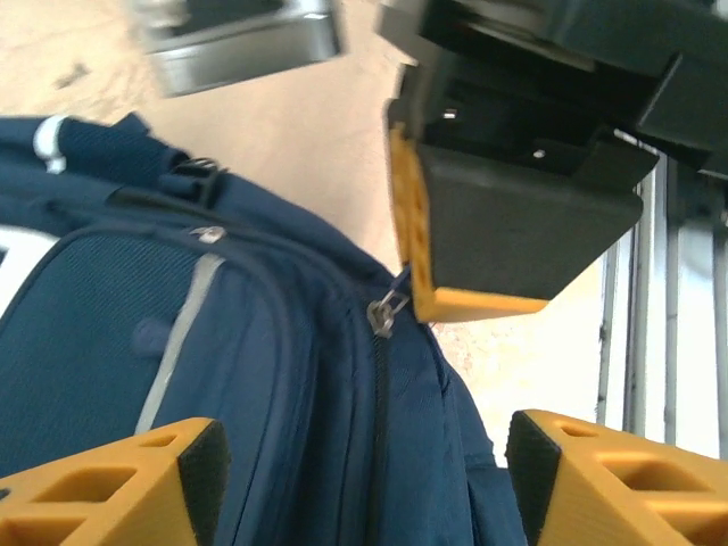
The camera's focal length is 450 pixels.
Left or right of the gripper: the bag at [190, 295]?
Left.
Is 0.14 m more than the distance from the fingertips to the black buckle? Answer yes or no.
No.
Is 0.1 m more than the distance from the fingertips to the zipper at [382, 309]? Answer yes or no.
Yes.
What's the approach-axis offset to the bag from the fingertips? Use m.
0.075 m.
